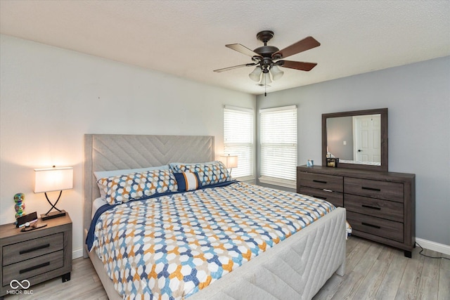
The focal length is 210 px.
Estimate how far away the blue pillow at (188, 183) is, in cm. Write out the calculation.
Opposite edges: (176, 181), (199, 181)
Real size ≈ 30.4 cm
Apparent size = 199 - 176 = 23 px
Depth = focal length * real size / apparent size = 210 * 30.4 / 23 = 277.6 cm
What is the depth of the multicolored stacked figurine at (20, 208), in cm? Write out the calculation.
Opposite edges: (18, 192), (21, 216)
Real size ≈ 24.3 cm
Apparent size = sqrt((21 - 18)^2 + (216 - 192)^2) = 24 px
Depth = focal length * real size / apparent size = 210 * 24.3 / 24 = 212.6 cm
